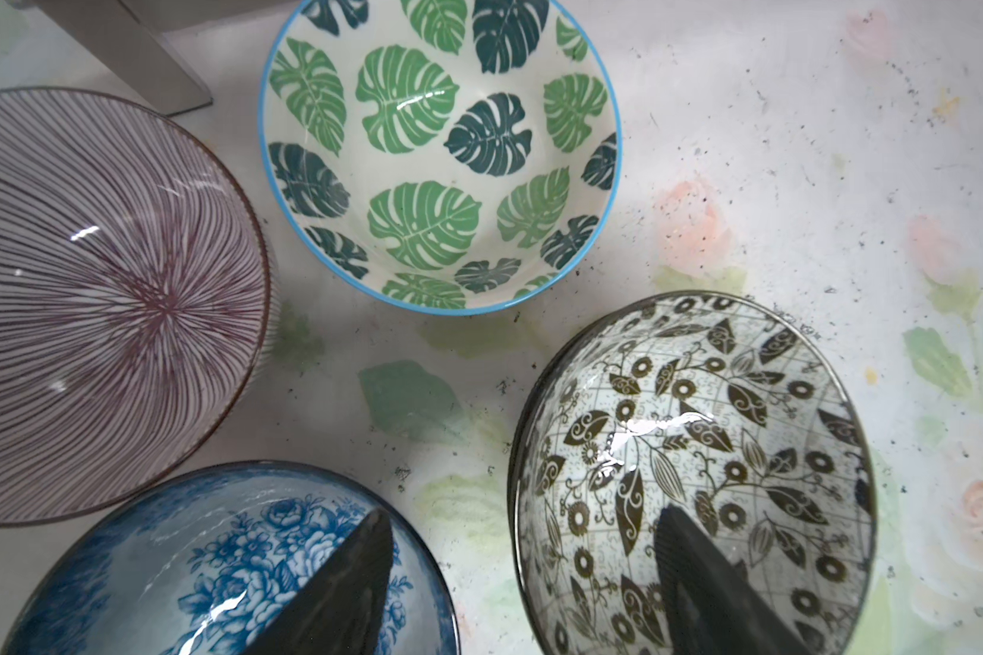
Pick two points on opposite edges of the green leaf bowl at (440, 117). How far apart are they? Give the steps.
True size ≈ 12.2 cm
Opposite edges: (261, 139), (621, 139)
Apparent size = 621 - 261 = 360 px
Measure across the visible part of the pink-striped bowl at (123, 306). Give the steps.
True size ≈ 10.7 cm
Opposite edges: (122, 100), (122, 498)
Apparent size = 498 - 100 = 398 px
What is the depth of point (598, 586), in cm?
14.2
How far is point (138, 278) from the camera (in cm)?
15.3
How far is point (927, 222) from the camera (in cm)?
24.0
